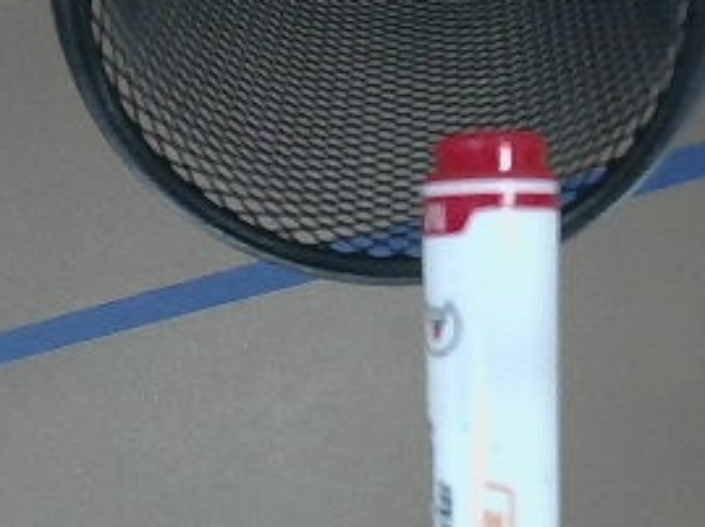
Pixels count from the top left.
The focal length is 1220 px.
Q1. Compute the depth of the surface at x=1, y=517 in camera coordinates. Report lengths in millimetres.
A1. 394

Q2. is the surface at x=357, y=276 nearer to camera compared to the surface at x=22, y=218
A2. Yes

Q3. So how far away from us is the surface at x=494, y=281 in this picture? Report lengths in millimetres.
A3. 121

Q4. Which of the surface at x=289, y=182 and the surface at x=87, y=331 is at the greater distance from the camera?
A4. surface at x=87, y=331

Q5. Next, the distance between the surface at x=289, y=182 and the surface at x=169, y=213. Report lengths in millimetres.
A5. 117

